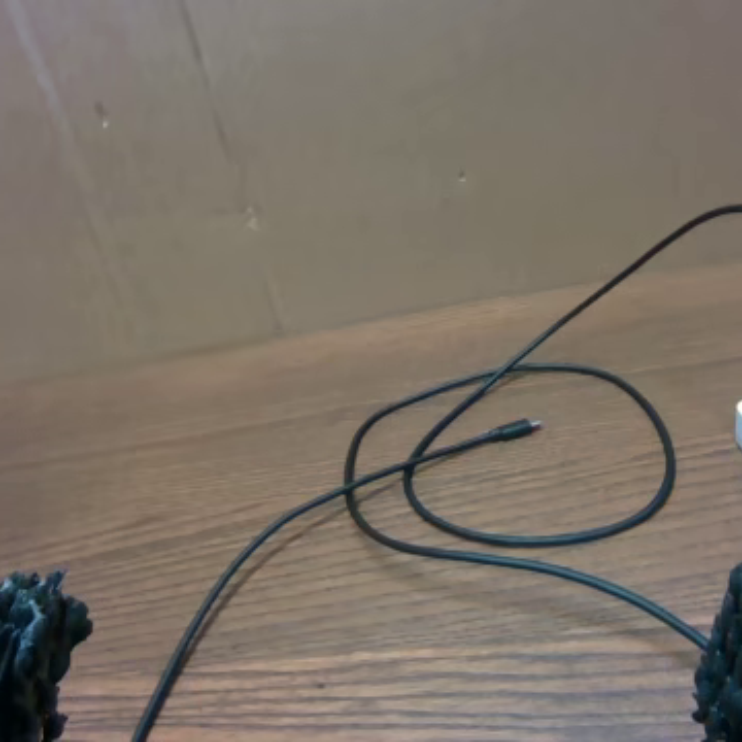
To reach the charger near [524, 431], the hand has to go right.
Only counting the approach direction, the charger near [524, 431] is forward of the fingertip plane by 29.6 centimeters.
